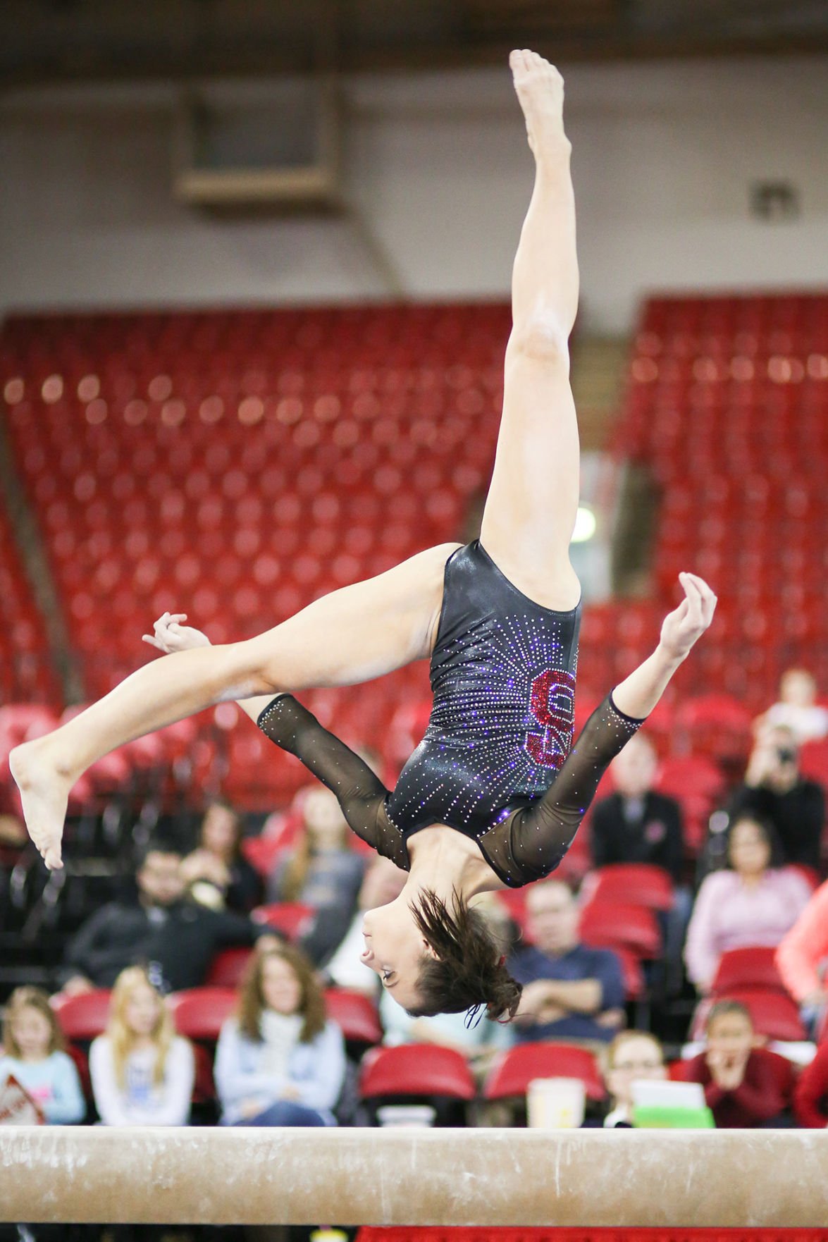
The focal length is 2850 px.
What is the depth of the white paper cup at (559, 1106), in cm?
825.0
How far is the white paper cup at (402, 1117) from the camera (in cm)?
918.7
